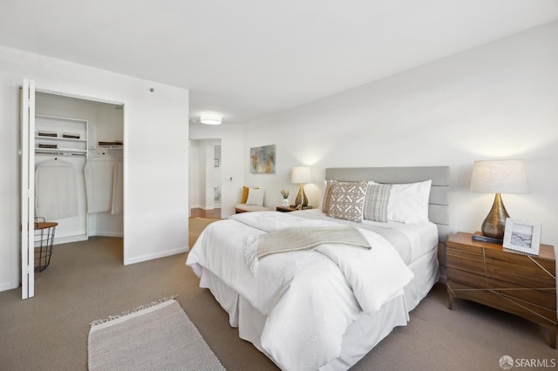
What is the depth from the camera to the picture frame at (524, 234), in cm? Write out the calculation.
Edges: (504, 234), (540, 240)
Physical size across the line of sight: about 28.7 cm
Size in pixels = sqrt((540 - 504)^2 + (240 - 234)^2) = 36 px
Focal length: about 240 px
Depth = focal length * physical size / size in pixels = 240 * 28.7 / 36 = 191.3 cm
